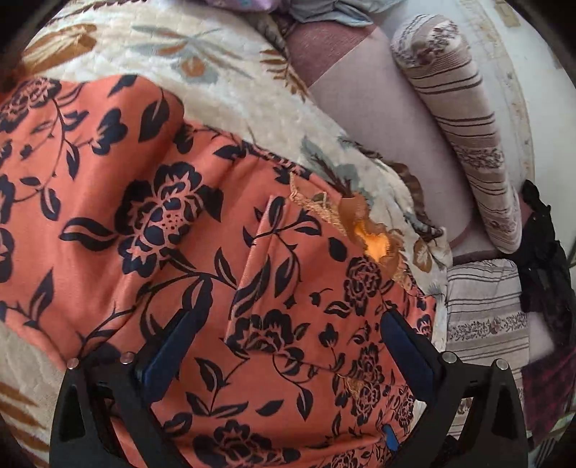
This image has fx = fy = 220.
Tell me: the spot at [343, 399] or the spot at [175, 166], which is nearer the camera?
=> spot at [175, 166]
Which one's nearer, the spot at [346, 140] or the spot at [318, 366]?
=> spot at [318, 366]
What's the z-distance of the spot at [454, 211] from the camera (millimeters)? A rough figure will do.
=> 486
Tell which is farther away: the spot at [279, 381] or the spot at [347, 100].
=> spot at [347, 100]
